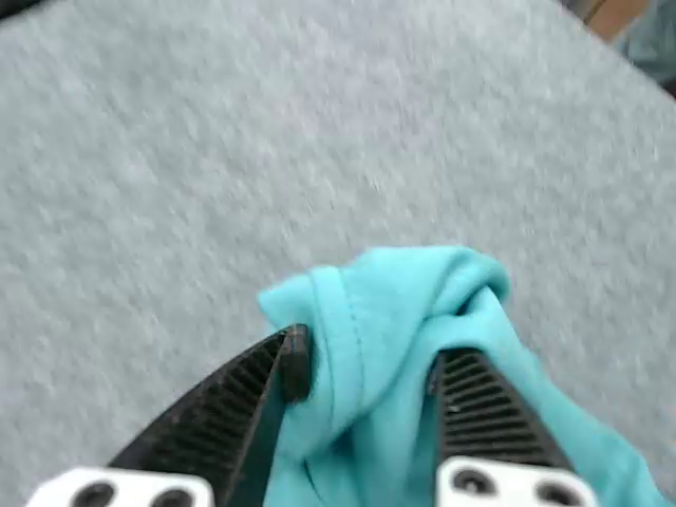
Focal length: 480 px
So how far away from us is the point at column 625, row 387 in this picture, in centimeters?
24.8 cm
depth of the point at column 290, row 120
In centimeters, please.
27.8 cm
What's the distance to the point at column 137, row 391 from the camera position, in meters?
0.223 m
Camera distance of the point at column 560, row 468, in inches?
3.1 in
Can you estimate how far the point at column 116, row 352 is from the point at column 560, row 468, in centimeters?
20.4 cm
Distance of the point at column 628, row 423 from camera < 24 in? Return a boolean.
true
